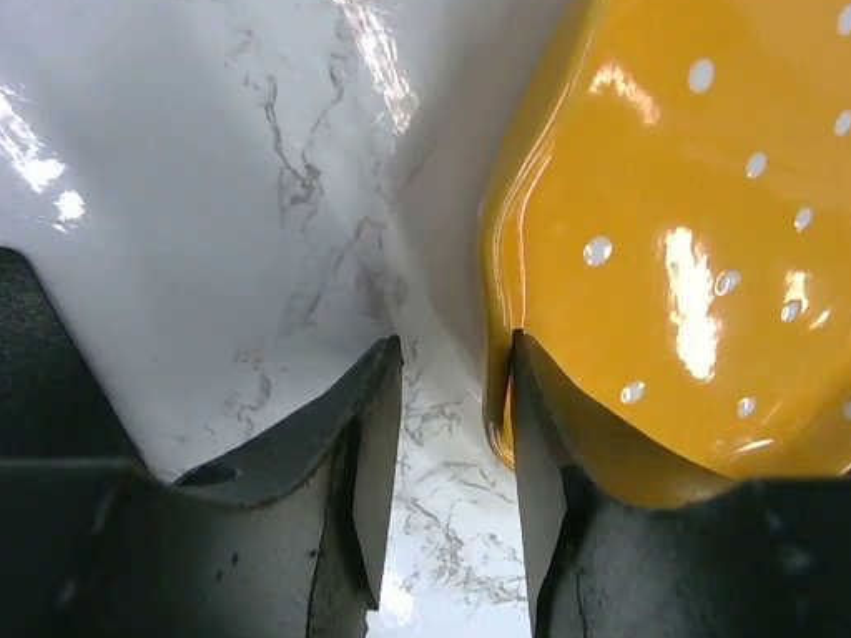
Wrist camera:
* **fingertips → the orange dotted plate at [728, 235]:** 8.1 centimeters
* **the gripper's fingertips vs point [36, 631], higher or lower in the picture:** higher
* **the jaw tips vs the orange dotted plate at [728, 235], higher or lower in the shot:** lower
